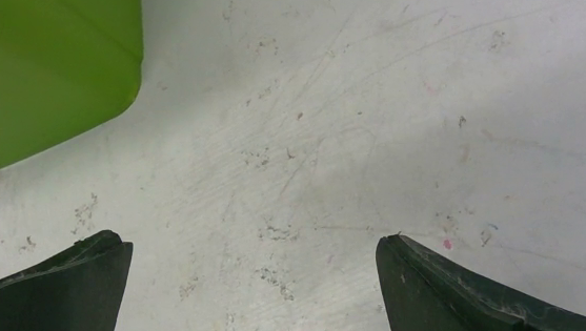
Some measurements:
I'd like to know the distance between the point at (266, 315) and the point at (105, 1). Report lengths in centimetres.
28.3
How far does the point at (266, 315) lie from the point of view of this shot? Report lengths in centimetres.
28.7
How far into the scene is the point at (377, 318), counting from the camera? Report lengths in centimetres.
26.3
The point at (143, 227) and the point at (503, 54): which one is nearer to the camera?
point at (503, 54)
Of the point at (105, 1) and the point at (387, 91), which is a longer way from the camera?
point at (105, 1)
what is distance of the point at (308, 218) to the camera
Report lengths in centimetres.
29.8
